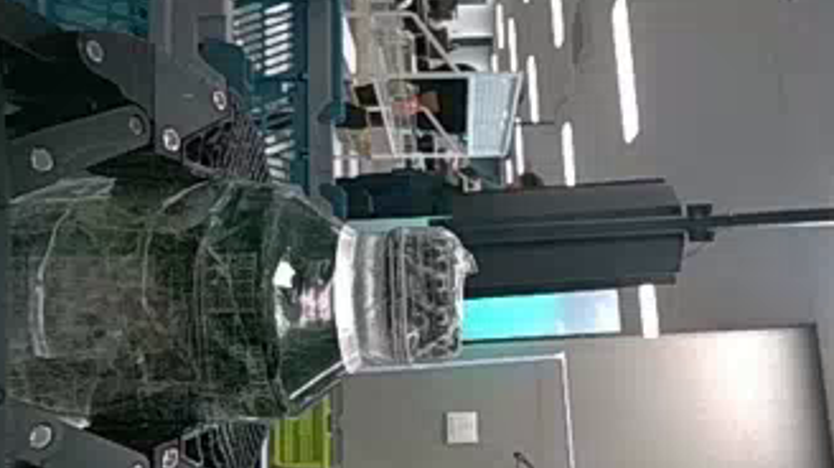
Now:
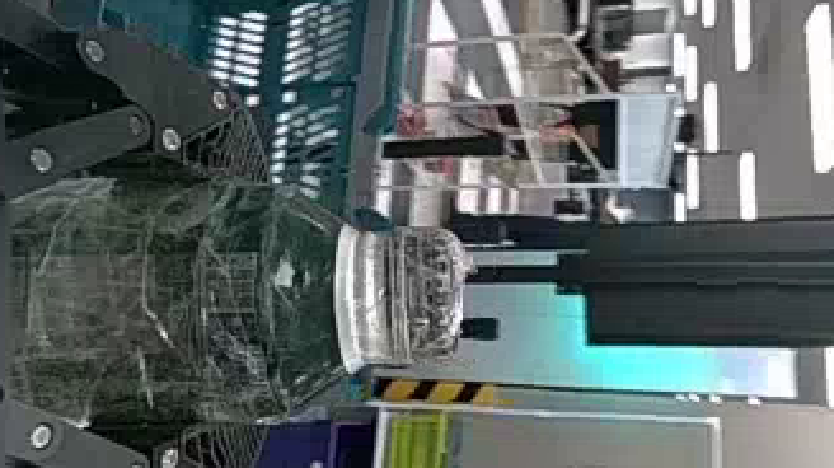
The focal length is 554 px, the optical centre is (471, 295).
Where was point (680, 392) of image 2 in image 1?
[527, 337]
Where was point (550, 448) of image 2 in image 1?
[424, 398]
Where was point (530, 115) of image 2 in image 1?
[385, 91]
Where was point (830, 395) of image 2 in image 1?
[643, 326]
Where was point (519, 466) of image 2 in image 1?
[398, 418]
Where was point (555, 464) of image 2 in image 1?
[430, 411]
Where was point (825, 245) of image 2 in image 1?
[639, 203]
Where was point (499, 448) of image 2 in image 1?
[378, 405]
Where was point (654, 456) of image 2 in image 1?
[515, 392]
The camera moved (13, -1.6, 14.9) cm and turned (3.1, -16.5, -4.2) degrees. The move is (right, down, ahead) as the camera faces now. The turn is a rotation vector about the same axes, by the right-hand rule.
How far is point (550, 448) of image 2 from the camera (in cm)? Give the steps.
In image 1: (424, 398)
Lens distortion: small
Without the rotation = (424, 398) rotated by (-3.1, 16.5, 4.2) degrees = (577, 434)
Shift in x = 577 − 550 = 27 px
Pixels from centre = 577 − 471 = 106 px
Depth = (focal length × move right − pixels from centre × move ahead) ÷ shift = (554 × 13 − 106 × 14.9) ÷ 27 = (7202 − 1579.4) ÷ 27 = 5622.6 ÷ 27 = 208.2 cm
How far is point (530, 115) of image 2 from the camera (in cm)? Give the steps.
In image 1: (385, 91)
Lens distortion: small
Without the rotation = (385, 91) rotated by (-3.1, 16.5, 4.2) degrees = (560, 125)
Shift in x = 560 − 530 = 30 px
Pixels from centre = 560 − 471 = 89 px
Depth = (focal length × move right − pixels from centre × move ahead) ÷ shift = (554 × 13 − 89 × 14.9) ÷ 30 = (7202 − 1326.1) ÷ 30 = 5875.9 ÷ 30 = 195.9 cm
